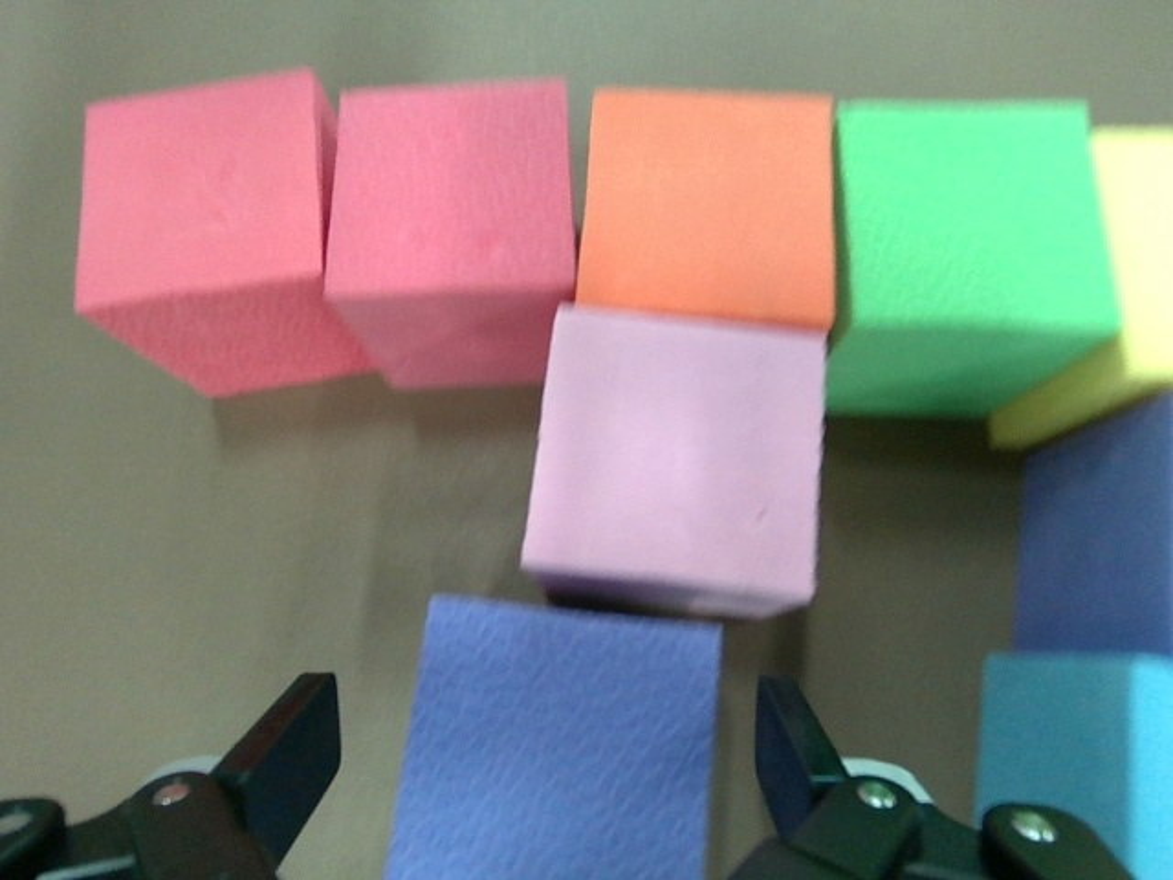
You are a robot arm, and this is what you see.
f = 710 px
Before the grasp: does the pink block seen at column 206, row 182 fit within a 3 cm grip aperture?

no

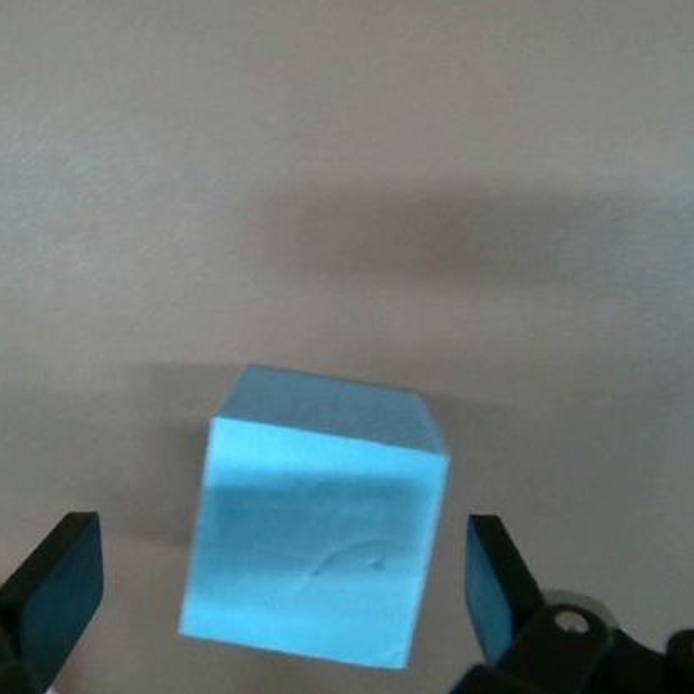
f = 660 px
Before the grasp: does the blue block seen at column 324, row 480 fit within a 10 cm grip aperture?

yes

